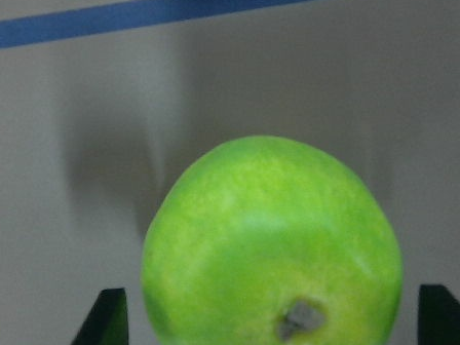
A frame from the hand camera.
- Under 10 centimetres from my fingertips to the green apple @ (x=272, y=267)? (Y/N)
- Y.
